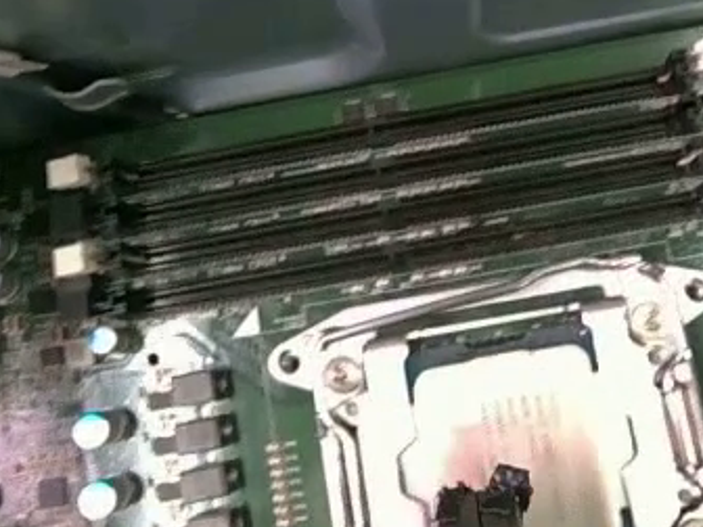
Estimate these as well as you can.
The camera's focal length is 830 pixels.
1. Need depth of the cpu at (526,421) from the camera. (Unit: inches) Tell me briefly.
The camera sees the cpu at (526,421) at a depth of 7.1 in.
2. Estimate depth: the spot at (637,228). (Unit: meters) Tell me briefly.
The spot at (637,228) is at a depth of 0.186 m.
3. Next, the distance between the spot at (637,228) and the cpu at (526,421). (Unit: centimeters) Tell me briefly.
distance from the spot at (637,228) to the cpu at (526,421) is roughly 5.1 cm
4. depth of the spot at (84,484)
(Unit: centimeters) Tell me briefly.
Looking through the camera, the spot at (84,484) is about 20.0 cm away.
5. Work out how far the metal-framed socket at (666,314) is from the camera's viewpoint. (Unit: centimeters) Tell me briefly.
In camera coordinates, the metal-framed socket at (666,314) has a depth of 17.9 cm.
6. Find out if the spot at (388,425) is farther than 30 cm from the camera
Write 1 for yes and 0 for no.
0
